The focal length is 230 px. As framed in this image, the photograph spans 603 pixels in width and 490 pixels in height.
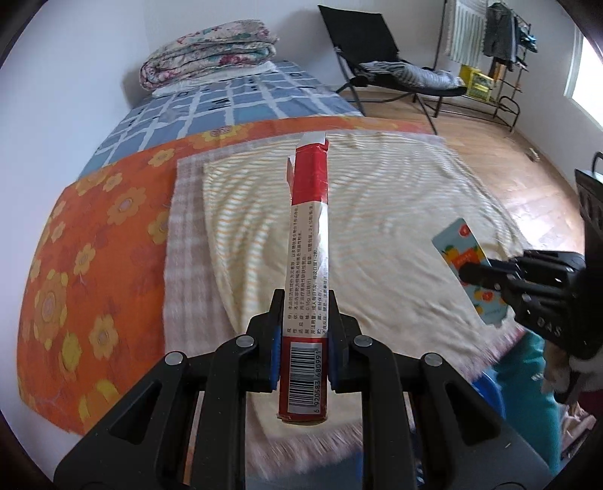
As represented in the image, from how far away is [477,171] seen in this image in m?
1.034

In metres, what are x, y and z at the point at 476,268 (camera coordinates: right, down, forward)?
(0.140, 0.024, 0.147)

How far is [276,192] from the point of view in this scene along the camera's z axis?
0.349 m

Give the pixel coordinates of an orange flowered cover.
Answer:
(94, 234)

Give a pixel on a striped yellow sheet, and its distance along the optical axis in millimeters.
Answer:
(396, 211), 337 millimeters

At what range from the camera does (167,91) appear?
86.8cm

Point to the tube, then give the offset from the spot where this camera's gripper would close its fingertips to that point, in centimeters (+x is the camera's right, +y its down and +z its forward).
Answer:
[486, 304], offset (16.1, 2.3, 2.0)

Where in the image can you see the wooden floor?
[528, 170]

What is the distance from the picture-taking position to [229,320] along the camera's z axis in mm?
232

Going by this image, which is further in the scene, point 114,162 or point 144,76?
point 144,76

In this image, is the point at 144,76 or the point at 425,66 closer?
the point at 144,76

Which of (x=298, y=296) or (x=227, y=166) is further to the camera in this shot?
(x=227, y=166)

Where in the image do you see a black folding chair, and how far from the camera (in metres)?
[377, 57], 1.148 metres

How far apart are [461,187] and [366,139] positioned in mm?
233

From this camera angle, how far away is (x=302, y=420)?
0.219 feet

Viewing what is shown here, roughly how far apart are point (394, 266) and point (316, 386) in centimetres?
23.6

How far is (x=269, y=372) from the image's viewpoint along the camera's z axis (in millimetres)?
64

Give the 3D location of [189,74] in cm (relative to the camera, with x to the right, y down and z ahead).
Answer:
(-57.7, -83.8, 86.3)

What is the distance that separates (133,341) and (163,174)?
335 millimetres

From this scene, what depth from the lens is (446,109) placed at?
1.612 meters

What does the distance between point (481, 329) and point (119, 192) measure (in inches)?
27.41

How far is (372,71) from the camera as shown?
0.881 meters

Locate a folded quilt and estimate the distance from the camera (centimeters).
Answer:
[207,68], 88.3 centimeters
